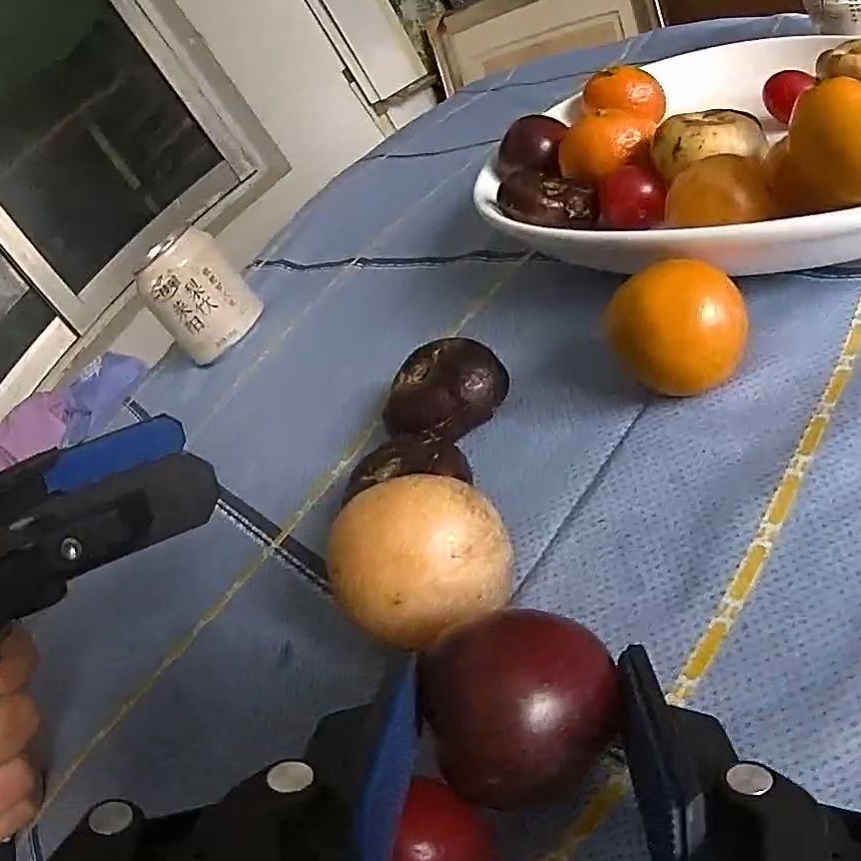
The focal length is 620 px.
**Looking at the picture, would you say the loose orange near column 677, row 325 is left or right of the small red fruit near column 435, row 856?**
right

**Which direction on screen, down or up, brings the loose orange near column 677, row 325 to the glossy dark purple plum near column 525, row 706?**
down

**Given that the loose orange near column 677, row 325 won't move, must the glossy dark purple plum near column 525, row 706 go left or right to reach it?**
right

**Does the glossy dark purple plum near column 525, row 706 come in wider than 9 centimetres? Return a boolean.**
false

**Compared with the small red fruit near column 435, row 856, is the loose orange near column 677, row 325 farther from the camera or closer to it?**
farther

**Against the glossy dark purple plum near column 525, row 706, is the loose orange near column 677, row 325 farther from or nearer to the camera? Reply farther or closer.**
farther

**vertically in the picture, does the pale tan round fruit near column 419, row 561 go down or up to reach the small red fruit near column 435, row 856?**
down

